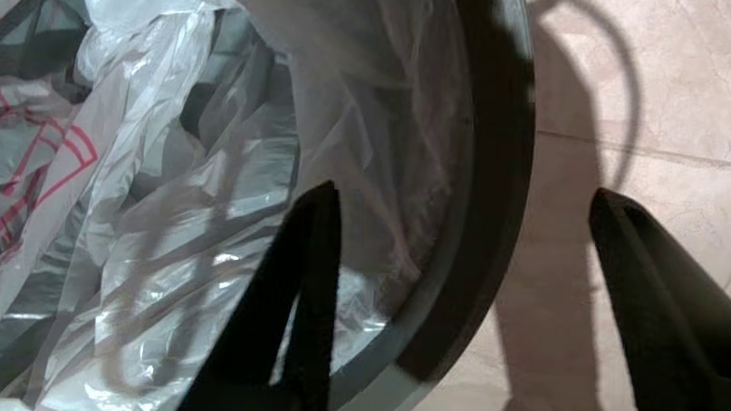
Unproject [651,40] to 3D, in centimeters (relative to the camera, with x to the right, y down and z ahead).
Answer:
(19.4, -11.2, 38.1)

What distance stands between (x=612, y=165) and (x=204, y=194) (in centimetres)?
33.0

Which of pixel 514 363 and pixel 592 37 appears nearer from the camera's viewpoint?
pixel 592 37

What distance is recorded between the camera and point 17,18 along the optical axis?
0.260 meters

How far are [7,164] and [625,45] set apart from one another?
358 mm

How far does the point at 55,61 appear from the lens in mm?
273

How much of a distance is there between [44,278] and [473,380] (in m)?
0.441

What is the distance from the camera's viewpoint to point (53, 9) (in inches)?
10.55

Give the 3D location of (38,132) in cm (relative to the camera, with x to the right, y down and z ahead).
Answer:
(-13.2, -2.9, 25.1)

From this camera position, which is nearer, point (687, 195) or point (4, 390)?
point (4, 390)

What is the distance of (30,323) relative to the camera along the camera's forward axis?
212mm

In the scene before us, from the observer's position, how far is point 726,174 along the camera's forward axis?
0.430 m

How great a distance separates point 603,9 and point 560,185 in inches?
5.29

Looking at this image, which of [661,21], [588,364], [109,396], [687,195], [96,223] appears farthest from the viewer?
[588,364]

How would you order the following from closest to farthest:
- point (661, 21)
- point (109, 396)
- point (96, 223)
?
point (109, 396) → point (96, 223) → point (661, 21)

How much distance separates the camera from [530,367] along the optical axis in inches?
21.91

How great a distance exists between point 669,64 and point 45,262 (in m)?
0.385

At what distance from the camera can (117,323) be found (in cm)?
19.7

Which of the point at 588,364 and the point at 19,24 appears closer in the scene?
the point at 19,24

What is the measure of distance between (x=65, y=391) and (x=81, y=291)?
0.131 feet

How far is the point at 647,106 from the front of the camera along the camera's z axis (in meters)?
0.406

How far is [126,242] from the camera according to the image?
211mm

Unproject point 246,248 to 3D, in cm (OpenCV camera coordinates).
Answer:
(-3.9, 1.5, 20.0)
